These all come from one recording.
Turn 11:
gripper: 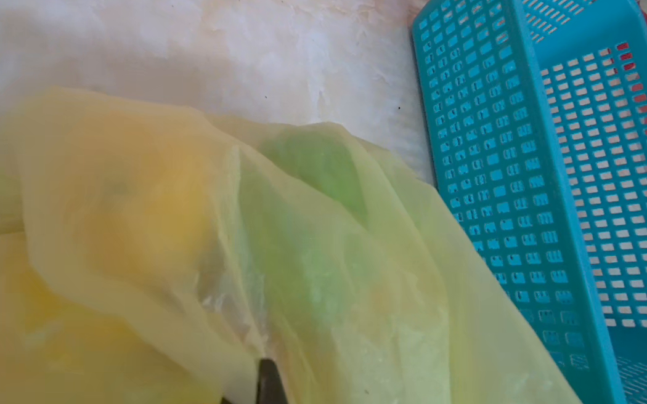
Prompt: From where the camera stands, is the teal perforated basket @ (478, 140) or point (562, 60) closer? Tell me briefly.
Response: The teal perforated basket @ (478, 140), I think.

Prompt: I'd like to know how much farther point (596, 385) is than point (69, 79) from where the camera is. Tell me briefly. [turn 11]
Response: 6.8 centimetres farther.

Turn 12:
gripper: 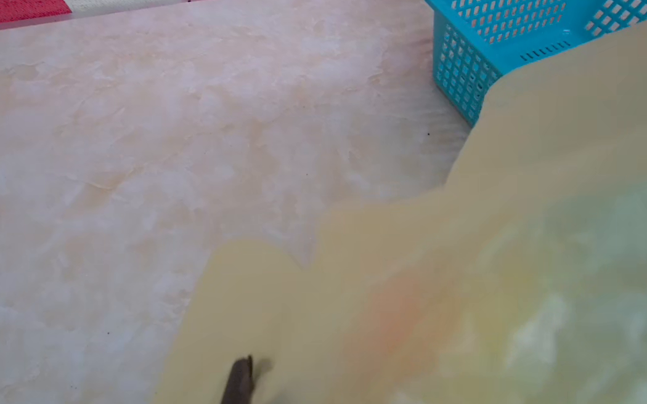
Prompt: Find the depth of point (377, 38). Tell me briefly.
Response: It's 50.9 centimetres away.

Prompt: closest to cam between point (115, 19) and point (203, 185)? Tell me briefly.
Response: Point (203, 185) sits closer.

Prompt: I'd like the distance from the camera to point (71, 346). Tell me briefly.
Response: I'd say 30.9 centimetres.

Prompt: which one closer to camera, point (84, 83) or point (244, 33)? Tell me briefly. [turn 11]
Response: Going with point (84, 83).

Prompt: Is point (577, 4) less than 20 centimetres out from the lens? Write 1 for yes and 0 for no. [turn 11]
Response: 0

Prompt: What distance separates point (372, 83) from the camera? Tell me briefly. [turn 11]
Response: Roughly 34.3 centimetres from the viewpoint.

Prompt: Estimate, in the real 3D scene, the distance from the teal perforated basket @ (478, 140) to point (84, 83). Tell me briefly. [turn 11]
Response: 26.8 centimetres or so.

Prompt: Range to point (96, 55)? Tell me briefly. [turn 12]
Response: Approximately 44.8 centimetres.

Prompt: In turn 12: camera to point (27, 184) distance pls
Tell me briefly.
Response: Approximately 36.3 centimetres.

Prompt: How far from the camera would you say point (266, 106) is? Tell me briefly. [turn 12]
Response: About 43.9 centimetres from the camera.

